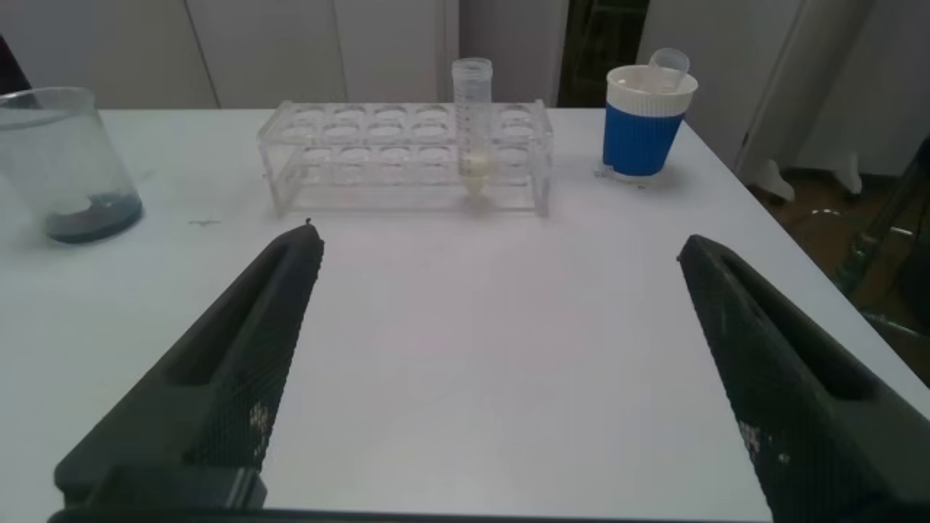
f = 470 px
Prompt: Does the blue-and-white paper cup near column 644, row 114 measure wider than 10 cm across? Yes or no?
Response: no

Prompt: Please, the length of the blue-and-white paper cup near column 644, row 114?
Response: 3.9 in

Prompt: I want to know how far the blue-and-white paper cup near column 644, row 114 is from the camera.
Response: 16.0 in

